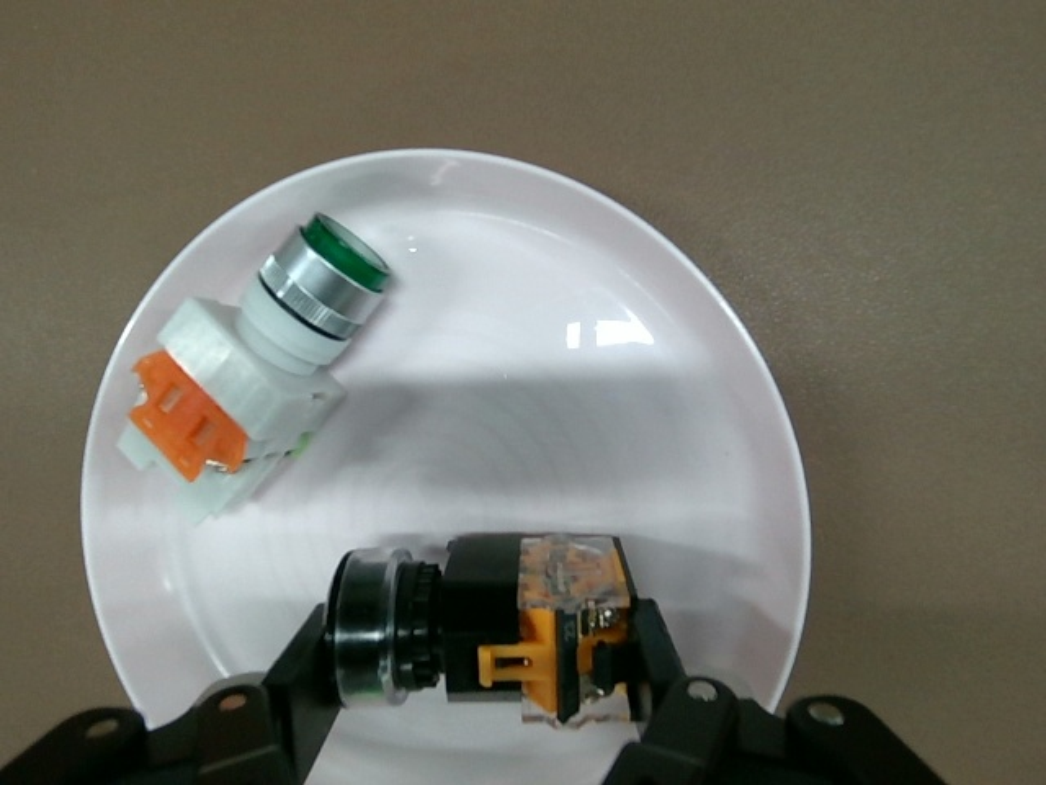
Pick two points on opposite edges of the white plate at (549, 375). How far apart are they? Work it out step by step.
True span ≈ 17.8 cm
Edges: (87, 443), (787, 422)
Span in pixels = √((787 − 87)² + (443 − 422)²) = 700 px
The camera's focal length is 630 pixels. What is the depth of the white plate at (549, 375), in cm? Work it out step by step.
Distance = focal length × true span ÷ span in pixels = 630 × 17.8 ÷ 700 = 16.0 cm
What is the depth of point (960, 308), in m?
0.148
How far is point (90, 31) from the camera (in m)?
0.185
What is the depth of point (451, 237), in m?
0.163
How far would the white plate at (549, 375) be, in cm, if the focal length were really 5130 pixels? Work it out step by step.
Distance = focal length × true span ÷ span in pixels = 5130 × 17.8 ÷ 700 = 130.4 cm
